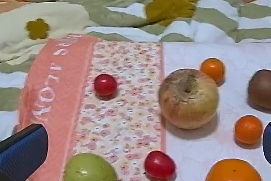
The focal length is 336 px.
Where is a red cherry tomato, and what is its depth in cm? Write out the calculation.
Position in the image: (159, 165)
Opposite edges: (145, 159), (174, 173)
Apparent size = √((174 − 145)² + (173 − 159)²) = 32 px
Actual size ≈ 3.4 cm
Depth = focal length × actual size ÷ apparent size = 336 × 3.4 ÷ 32 = 35.7 cm
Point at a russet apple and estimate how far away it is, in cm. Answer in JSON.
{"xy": [189, 98], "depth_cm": 37.2}
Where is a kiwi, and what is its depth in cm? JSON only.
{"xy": [269, 90], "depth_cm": 41.4}
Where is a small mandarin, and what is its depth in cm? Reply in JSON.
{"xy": [248, 129], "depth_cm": 37.0}
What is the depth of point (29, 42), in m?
0.833
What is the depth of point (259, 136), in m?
0.372
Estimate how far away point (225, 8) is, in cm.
92.1
